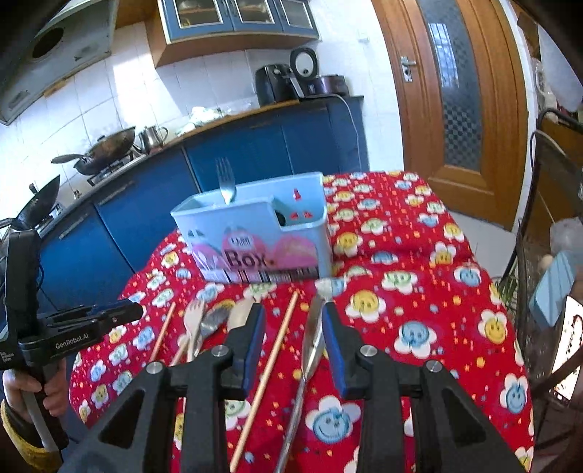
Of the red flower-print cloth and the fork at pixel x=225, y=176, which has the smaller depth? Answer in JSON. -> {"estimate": "red flower-print cloth"}
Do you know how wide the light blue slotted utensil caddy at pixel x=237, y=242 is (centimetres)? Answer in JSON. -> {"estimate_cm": 13}
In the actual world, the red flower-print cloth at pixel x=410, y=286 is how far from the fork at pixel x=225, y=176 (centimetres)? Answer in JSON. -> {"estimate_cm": 26}
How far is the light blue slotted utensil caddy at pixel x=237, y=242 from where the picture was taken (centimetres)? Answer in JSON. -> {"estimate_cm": 25}
